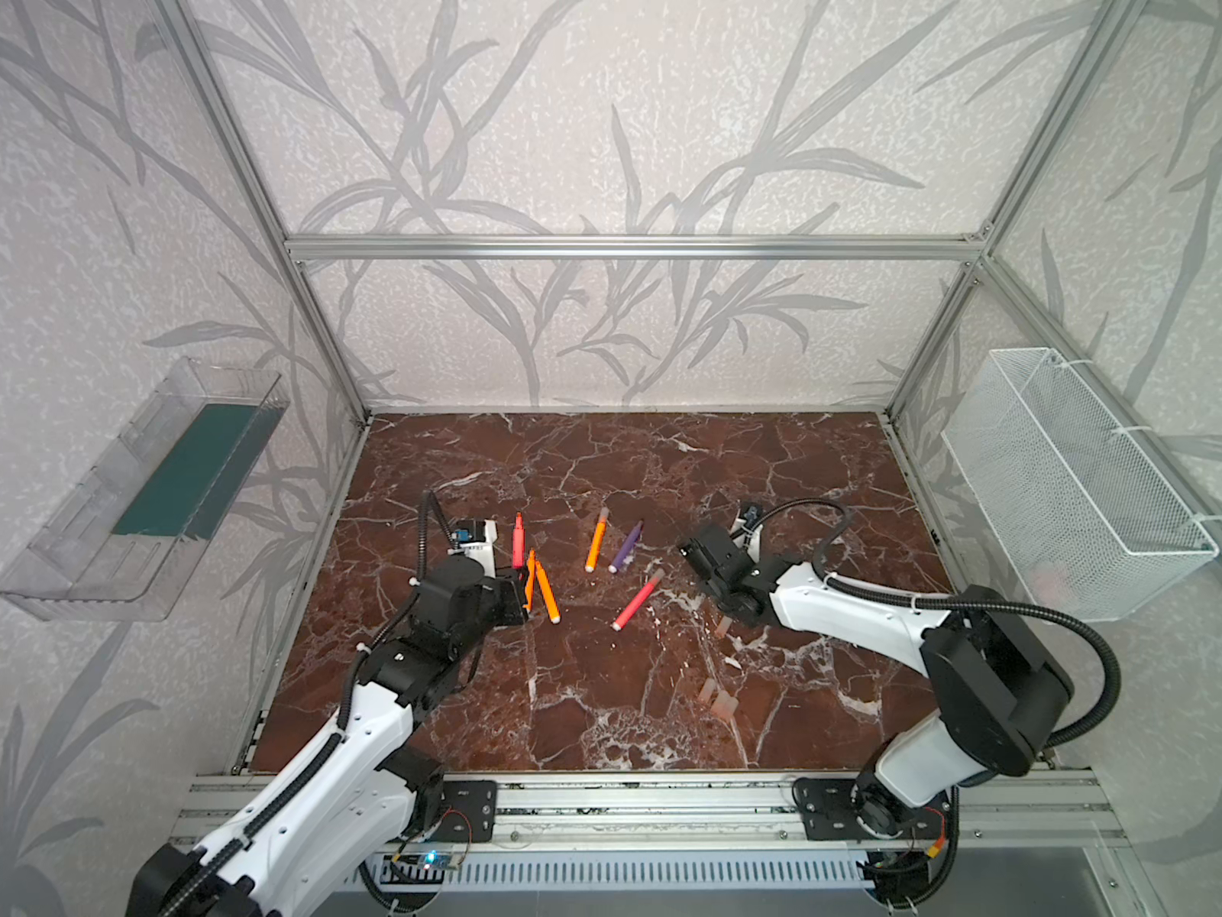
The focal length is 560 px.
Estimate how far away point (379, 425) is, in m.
1.23
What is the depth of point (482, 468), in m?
1.14
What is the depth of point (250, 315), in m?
0.91
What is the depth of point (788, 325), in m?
1.12
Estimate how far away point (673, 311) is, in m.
1.10
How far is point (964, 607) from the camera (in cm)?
49.8
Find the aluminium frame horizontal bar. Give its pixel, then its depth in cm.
(297, 246), 95.5 cm
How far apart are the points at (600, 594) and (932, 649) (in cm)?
57.9
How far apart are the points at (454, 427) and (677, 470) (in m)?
0.49
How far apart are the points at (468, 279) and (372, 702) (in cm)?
74.9
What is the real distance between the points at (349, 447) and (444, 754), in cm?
70.8
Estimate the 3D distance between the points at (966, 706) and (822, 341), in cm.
84.5
